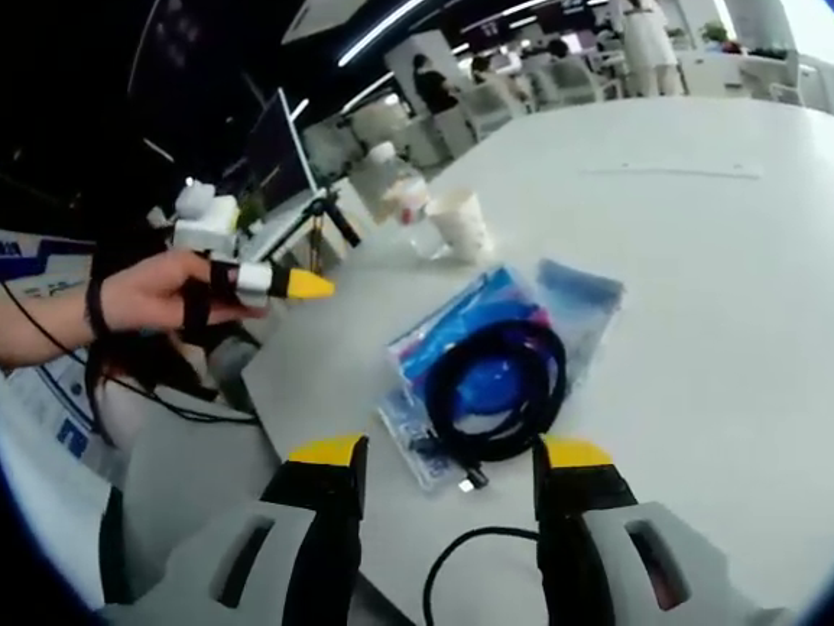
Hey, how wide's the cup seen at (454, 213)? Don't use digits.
Five centimetres.

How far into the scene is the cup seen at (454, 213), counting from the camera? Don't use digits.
Thirty-three centimetres.

